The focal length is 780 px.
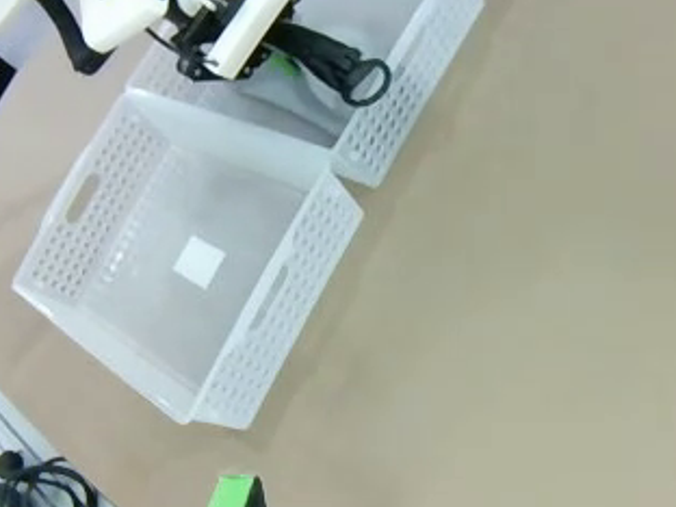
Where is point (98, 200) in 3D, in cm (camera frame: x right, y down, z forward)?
(-23.2, -5.1, 73.7)

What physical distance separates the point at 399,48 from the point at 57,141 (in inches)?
20.26

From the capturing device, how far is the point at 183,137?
28.99 inches

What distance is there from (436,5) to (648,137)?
0.632 ft

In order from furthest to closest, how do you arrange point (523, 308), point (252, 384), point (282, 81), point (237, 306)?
1. point (282, 81)
2. point (237, 306)
3. point (252, 384)
4. point (523, 308)

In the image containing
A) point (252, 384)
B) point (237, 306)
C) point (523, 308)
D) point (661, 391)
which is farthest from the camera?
point (237, 306)

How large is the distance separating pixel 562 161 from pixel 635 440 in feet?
0.68

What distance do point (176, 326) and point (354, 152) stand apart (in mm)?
227

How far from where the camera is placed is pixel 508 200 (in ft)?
1.81

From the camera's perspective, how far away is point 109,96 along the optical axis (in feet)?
2.91

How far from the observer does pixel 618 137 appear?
20.66 inches

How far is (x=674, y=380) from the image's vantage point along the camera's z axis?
440 millimetres

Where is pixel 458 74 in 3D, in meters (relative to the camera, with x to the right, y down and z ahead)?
(0.095, -0.146, 0.624)

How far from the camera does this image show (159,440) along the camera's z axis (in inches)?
25.05

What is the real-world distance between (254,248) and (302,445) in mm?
179

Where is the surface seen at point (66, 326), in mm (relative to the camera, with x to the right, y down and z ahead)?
(-234, 60, 648)

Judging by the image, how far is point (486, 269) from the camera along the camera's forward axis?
54.0 centimetres

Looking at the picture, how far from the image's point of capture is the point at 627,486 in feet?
1.41

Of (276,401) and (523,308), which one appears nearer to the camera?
(523,308)

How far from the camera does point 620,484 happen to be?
0.43 metres

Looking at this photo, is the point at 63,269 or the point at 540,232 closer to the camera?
the point at 540,232

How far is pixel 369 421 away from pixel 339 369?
49 mm

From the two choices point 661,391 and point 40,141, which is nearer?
point 661,391
